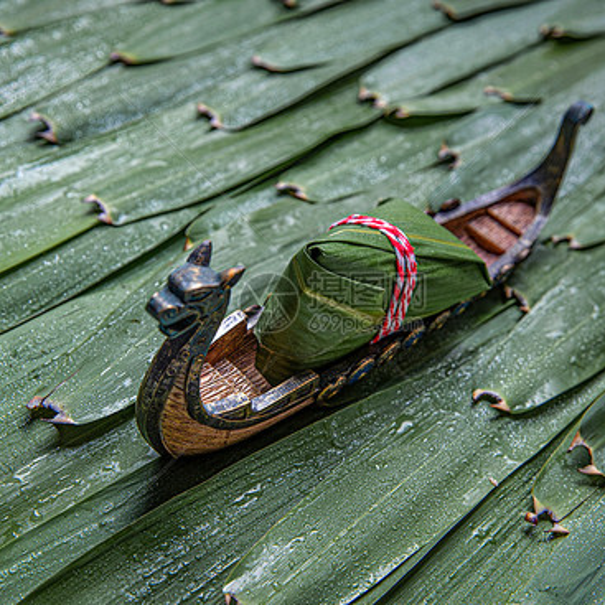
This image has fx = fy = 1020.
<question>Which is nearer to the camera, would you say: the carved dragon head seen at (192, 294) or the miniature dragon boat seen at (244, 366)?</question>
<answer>the carved dragon head</answer>
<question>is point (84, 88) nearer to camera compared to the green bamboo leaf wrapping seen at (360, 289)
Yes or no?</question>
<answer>no</answer>
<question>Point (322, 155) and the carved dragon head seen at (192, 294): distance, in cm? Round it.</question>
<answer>19 cm</answer>
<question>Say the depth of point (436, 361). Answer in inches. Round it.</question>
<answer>16 in</answer>
